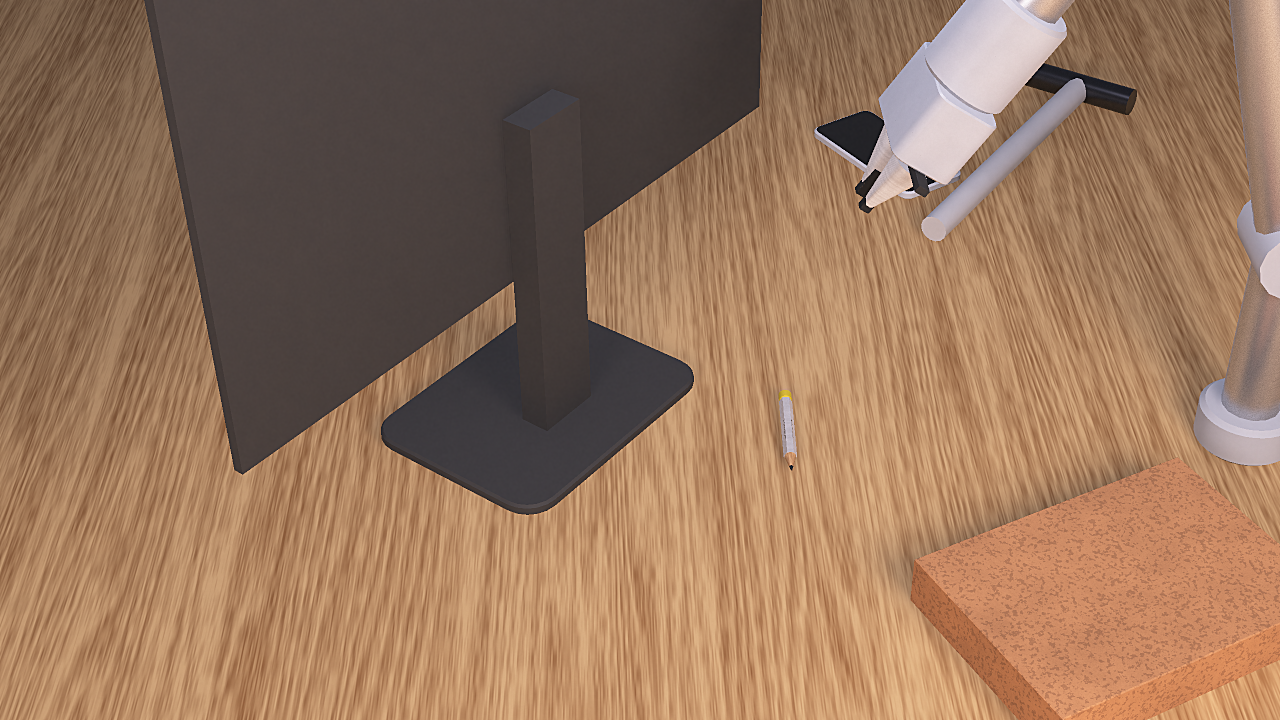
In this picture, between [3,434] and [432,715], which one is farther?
[3,434]

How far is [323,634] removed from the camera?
4.253 ft

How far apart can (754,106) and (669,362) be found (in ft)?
0.786

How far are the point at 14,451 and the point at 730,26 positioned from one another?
66.2 cm

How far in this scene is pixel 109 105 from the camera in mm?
1899

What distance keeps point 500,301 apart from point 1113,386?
0.521 metres

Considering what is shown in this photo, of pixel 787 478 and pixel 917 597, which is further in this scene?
pixel 787 478

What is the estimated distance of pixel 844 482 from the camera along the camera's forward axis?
1.417 meters

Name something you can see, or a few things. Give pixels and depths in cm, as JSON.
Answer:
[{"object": "monitor", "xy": [435, 208], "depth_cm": 128.1}, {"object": "hammer", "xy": [1027, 139], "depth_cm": 177.4}]

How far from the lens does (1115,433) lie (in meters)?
1.459

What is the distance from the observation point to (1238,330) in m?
1.388

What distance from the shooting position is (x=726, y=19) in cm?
150.1

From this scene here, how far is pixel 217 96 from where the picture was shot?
107.7cm

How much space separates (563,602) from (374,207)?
1.022ft

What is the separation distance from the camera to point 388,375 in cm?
153.2

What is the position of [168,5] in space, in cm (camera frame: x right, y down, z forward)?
(-25.9, -19.5, 102.3)

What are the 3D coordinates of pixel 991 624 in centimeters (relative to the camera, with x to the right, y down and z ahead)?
(23.4, 17.6, 123.9)
